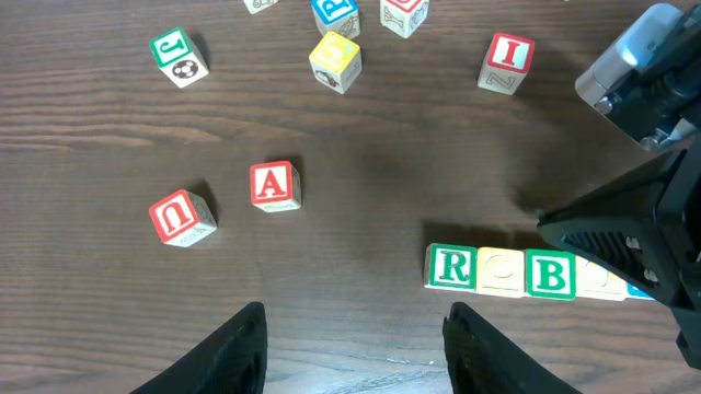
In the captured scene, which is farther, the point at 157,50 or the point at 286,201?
the point at 157,50

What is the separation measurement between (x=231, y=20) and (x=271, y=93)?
8.8 cm

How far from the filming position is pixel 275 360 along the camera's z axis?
0.256 meters

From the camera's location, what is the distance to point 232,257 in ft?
0.905

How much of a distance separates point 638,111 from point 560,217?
92mm

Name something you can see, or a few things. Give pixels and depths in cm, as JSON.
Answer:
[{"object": "yellow cube", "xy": [335, 60], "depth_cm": 27.3}]

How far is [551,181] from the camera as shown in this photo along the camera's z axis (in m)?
0.270

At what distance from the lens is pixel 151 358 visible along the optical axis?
0.263 m

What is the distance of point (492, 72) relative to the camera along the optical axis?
269 millimetres

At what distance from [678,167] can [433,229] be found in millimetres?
147

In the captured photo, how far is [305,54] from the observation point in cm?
31.3

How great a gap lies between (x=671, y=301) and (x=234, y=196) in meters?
0.274

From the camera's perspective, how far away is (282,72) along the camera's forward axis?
310 mm

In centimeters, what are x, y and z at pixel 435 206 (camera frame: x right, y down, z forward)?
(6.3, 0.7, 27.2)

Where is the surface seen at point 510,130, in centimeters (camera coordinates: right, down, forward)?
(12.5, -5.3, 28.2)

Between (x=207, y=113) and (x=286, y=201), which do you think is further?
(x=207, y=113)

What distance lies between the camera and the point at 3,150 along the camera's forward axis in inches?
12.38
